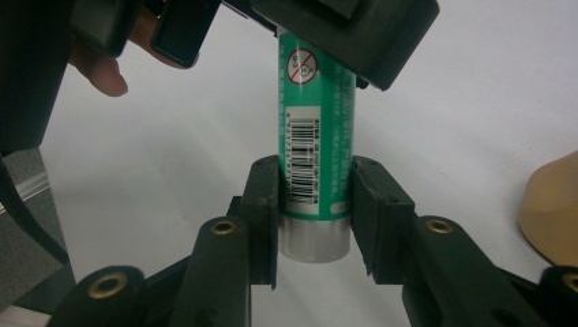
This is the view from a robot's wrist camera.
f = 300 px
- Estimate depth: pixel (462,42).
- 10.5 in
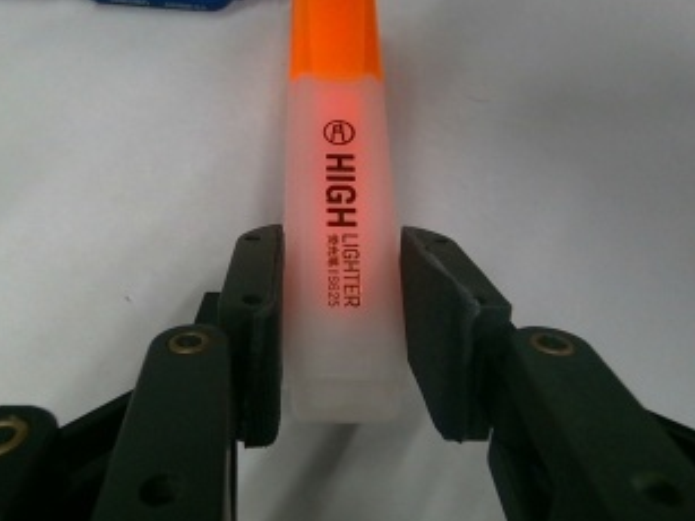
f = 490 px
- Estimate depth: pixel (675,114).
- 6.5 in
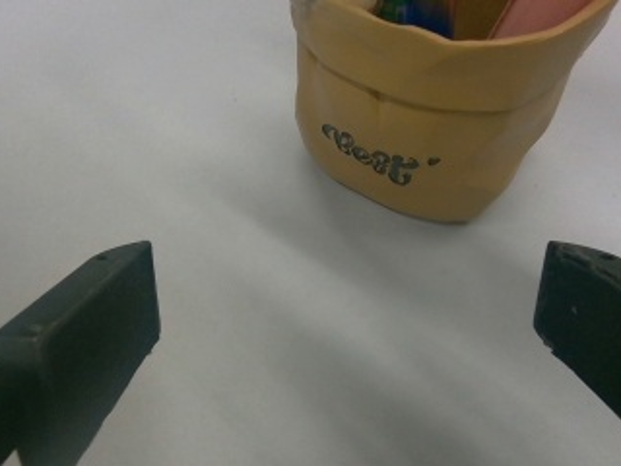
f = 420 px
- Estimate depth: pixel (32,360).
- 2.2 in
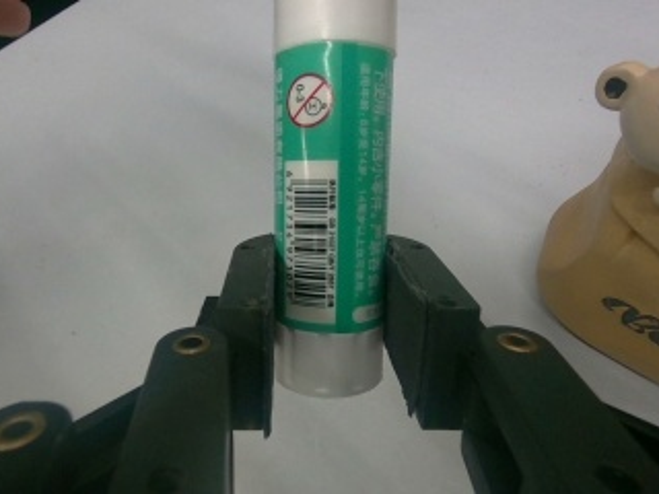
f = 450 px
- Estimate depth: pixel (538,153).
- 8.3 in
